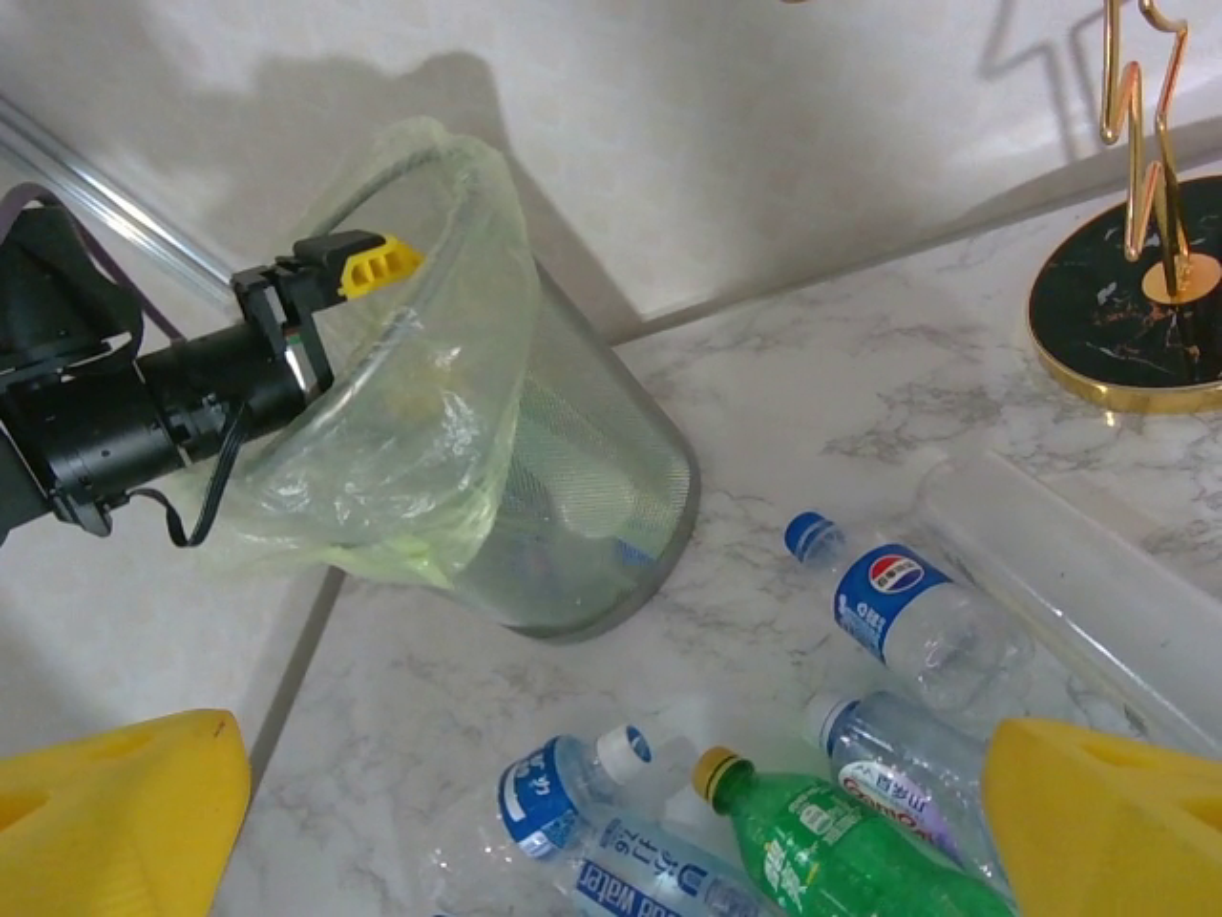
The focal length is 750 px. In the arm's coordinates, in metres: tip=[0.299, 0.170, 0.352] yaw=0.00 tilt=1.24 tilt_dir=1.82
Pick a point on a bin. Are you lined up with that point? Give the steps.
Bin: pixel (575, 518)
Spot straight below the gripper: below the image
Offset right in the image ≈ -0.189 m
Offset up in the image ≈ 0.260 m
Image right, in the arm's axes = (cos(yaw), sin(yaw)) = (cos(0.00), sin(0.00)) = (1.000, 0.000)
Image up, in the arm's axes = (-sin(yaw), cos(yaw)) = (0.000, 1.000)
Move = offset right × image right + offset up × image up = -0.189 × (1.000, 0.000) + 0.260 × (0.000, 1.000) = (-0.189, 0.260) m
New position = tip + move = (0.299, 0.170) + (-0.189, 0.260) = (0.110, 0.430) m
Distance to move = √((-0.189)² + 0.260²) = 0.321 m
Lined up (within 0.02 m)? 0.321 ≥ 0.02, so no
